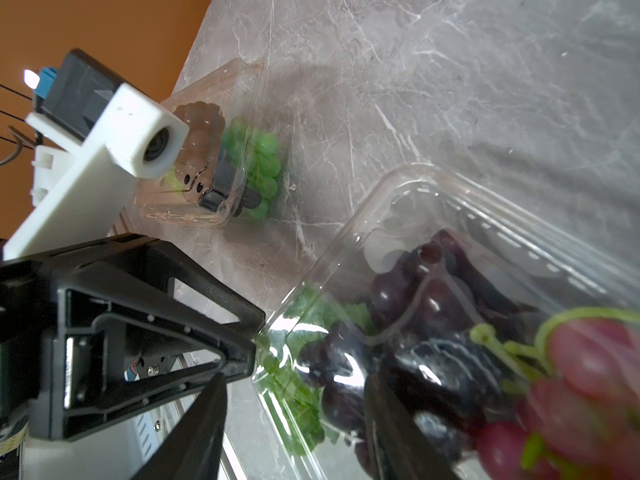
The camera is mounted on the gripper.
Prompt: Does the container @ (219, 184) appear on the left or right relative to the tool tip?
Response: left

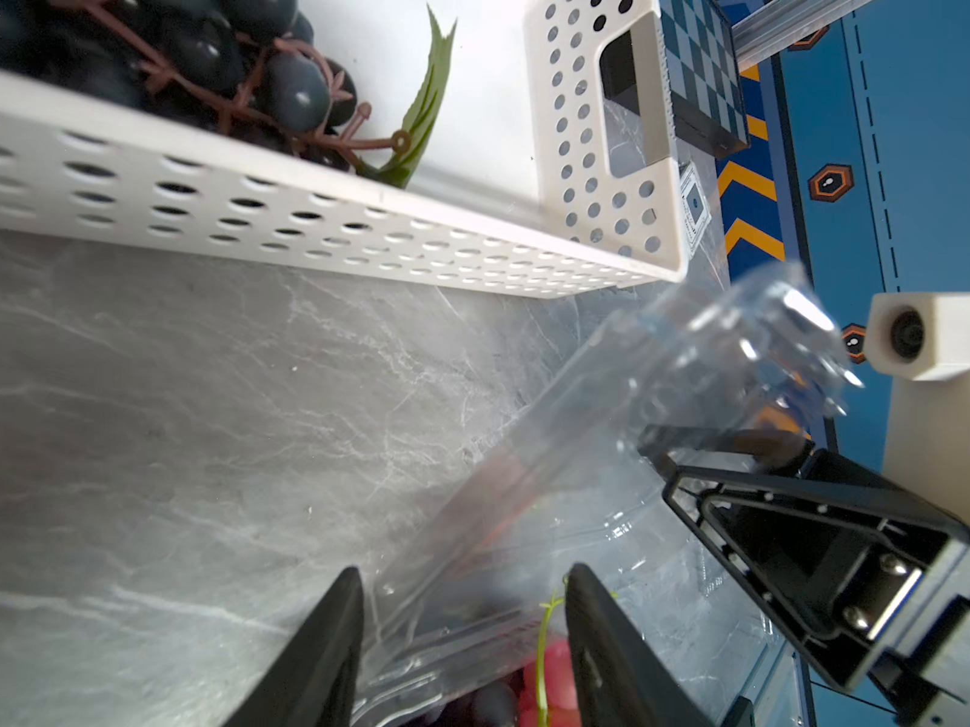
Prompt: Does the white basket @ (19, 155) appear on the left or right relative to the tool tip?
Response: left

